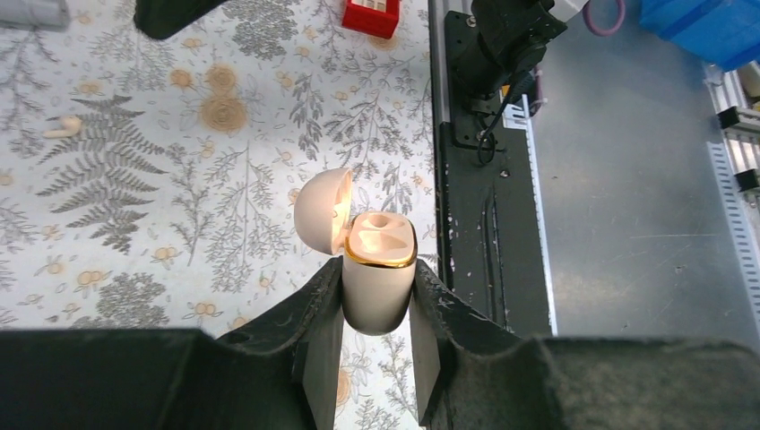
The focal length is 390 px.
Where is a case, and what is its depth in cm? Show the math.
Location: (375, 237)
Opposite edges: (321, 172), (403, 315)
Apparent size = √((403 − 321)² + (315 − 172)²) = 165 px
Physical size ≈ 5.1 cm
Distance = focal length × physical size ÷ apparent size = 390 × 5.1 ÷ 165 = 12.1 cm
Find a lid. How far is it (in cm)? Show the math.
Location: (323, 202)
Opposite edges: (319, 251), (324, 171)
Apparent size = √((324 − 319)² + (251 − 171)²) = 80 px
Physical size ≈ 2.5 cm
Distance = focal length × physical size ÷ apparent size = 390 × 2.5 ÷ 80 = 12.2 cm
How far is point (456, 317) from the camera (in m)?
0.09
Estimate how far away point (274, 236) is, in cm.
37.8
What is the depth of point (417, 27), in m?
0.51
